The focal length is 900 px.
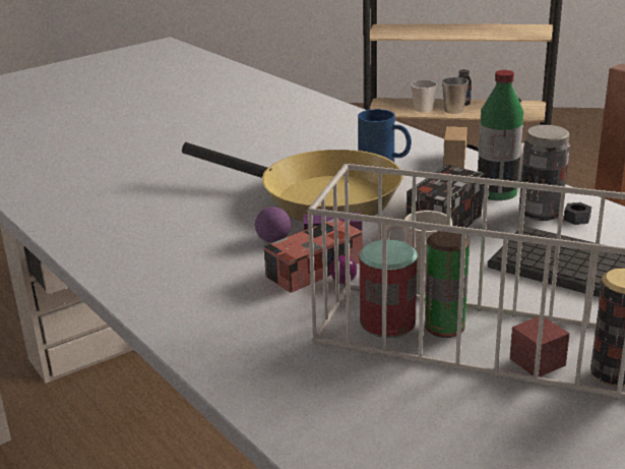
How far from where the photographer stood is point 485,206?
3.799 feet

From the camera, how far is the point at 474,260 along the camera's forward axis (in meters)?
1.354

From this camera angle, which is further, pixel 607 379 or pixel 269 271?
pixel 269 271

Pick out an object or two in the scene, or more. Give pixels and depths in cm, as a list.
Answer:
- bottle (501,136): 148.2 cm
- ball (341,270): 128.2 cm
- nut (577,213): 143.8 cm
- box (295,255): 127.6 cm

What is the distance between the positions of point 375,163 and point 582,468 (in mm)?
774

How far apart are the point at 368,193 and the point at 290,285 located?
0.346 m

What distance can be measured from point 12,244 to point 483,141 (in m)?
1.515

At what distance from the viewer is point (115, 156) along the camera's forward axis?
1.776 meters

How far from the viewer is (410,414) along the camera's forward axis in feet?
3.414

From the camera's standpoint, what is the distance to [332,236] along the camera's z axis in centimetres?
132.5

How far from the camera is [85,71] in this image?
7.544 ft

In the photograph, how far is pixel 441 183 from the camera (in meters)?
1.418

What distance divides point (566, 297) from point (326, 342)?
13.68 inches

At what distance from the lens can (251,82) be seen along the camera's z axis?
7.090 feet

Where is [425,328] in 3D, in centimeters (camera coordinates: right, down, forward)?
(14.8, 12.3, 119.0)

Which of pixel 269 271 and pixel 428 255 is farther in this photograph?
pixel 269 271

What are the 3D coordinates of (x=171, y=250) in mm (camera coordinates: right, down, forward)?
(-223, 26, 1413)
